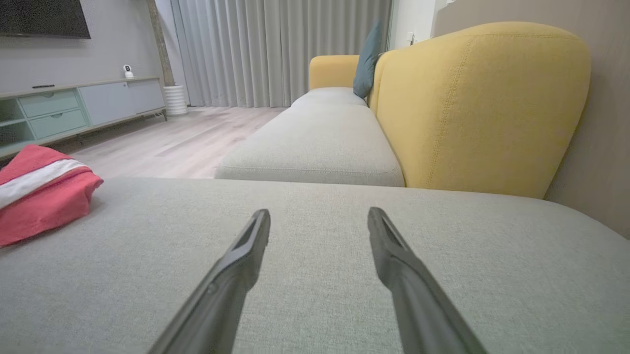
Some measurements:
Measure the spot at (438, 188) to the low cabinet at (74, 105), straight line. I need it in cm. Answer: Approximately 266.5 cm.
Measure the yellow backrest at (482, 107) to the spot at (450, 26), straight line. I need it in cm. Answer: Approximately 108.2 cm.
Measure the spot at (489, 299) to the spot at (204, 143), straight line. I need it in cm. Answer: Approximately 220.4 cm.
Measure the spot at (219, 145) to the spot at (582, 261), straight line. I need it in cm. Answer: Approximately 211.7 cm.
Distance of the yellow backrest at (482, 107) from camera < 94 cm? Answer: Yes.
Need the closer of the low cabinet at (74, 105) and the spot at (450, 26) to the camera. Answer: The spot at (450, 26).
